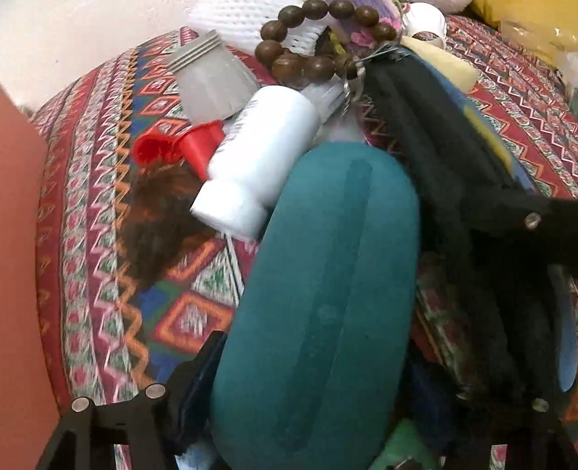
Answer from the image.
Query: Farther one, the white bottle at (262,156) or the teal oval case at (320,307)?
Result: The white bottle.
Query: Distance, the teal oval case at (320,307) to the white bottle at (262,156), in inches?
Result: Approximately 3.0 inches.
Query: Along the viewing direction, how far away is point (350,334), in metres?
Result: Approximately 0.081 metres.
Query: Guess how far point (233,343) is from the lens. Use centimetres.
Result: Approximately 8.7 centimetres.
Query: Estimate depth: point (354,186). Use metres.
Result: Approximately 0.102 metres.
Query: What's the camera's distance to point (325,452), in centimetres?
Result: Approximately 6.7 centimetres.
